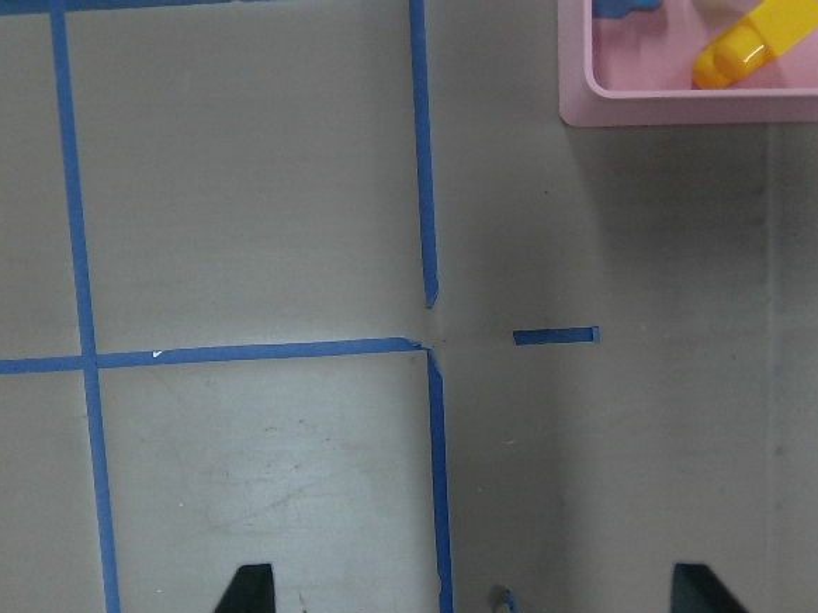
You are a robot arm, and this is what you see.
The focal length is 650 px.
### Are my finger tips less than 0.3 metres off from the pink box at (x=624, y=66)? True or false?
false

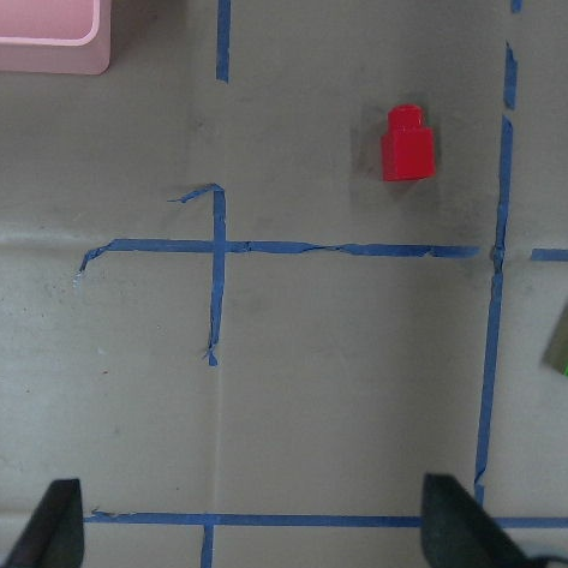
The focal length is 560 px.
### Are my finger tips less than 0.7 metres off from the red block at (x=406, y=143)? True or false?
true

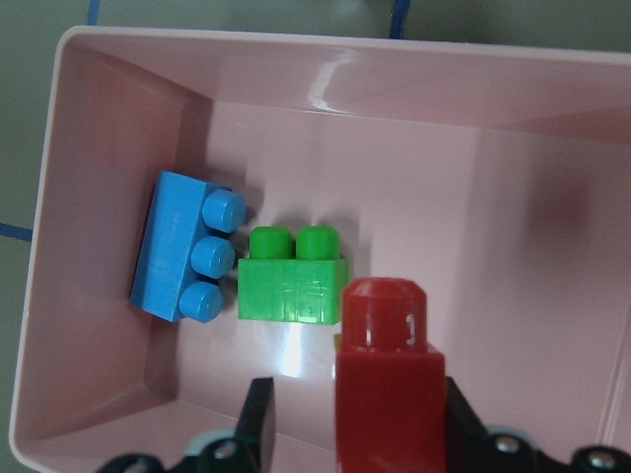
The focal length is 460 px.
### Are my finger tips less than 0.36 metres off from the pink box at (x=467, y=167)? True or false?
true

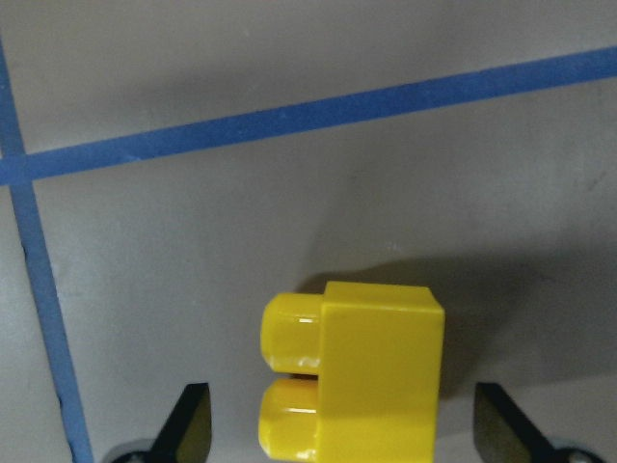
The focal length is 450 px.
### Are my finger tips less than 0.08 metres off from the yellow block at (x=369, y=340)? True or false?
true

